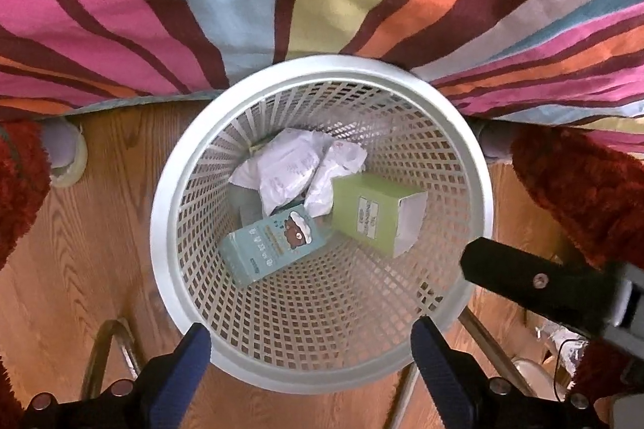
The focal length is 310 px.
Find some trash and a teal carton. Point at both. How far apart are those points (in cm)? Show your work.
Trash: pixel (345, 157), depth ≈ 29.2 cm
Teal carton: pixel (253, 252), depth ≈ 24.6 cm
Gap across the image ≈ 12.2 cm
Depth gap = 29.2 − 24.6 = 4.6 cm
Straight-line distance = √(gap across the image² + depth gap²) = √(12.2² + 4.6²) = 13.0 cm
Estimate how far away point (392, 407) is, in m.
0.577
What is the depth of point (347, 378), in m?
0.239
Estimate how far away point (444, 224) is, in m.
0.249
